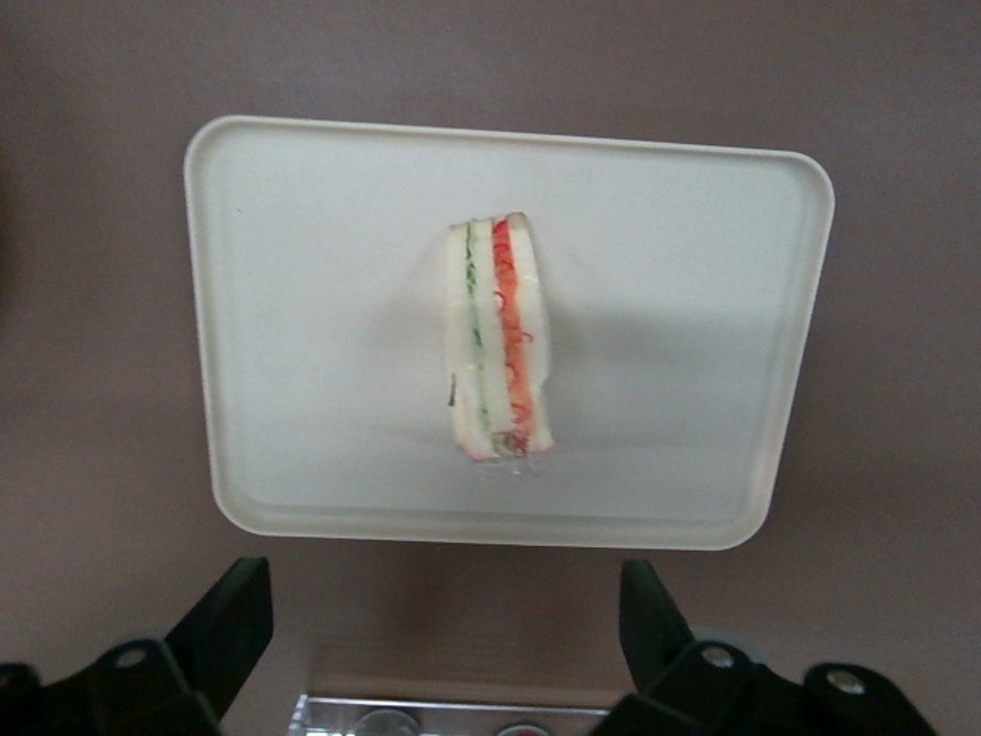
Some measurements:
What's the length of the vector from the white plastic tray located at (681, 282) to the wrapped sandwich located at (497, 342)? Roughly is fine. About 124 mm, straight-line.
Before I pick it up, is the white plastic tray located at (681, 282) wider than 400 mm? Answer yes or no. no
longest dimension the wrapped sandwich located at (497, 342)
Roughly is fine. Around 141 mm, longest side.
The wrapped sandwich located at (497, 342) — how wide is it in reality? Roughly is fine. 59 mm wide.
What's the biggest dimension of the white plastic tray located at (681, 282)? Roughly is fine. Looks like 383 mm.
